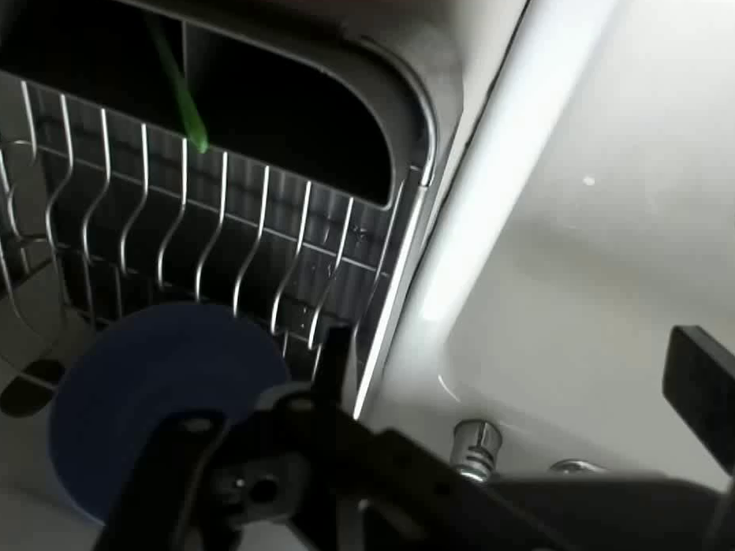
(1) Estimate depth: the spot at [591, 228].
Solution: Roughly 23.1 in.
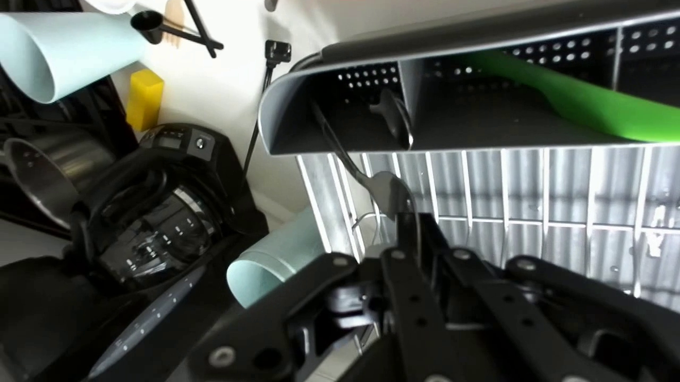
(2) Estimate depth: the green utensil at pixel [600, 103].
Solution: Roughly 7.5 in.
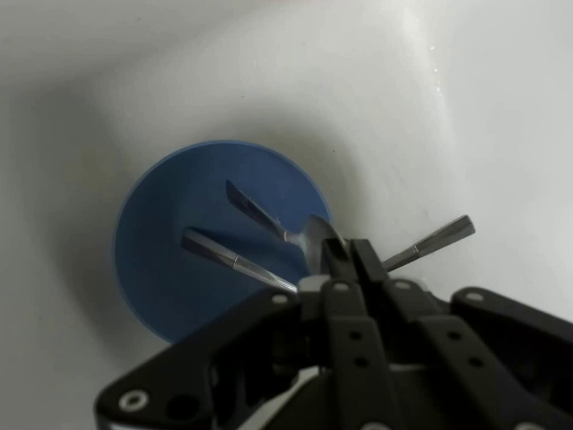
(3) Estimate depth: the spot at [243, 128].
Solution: Roughly 14.9 in.
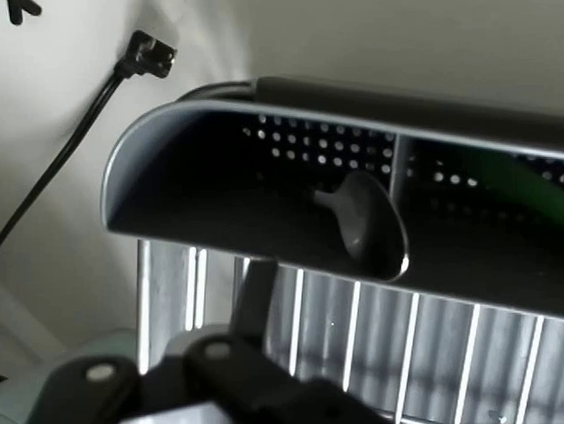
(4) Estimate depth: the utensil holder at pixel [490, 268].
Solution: Roughly 9.3 in.
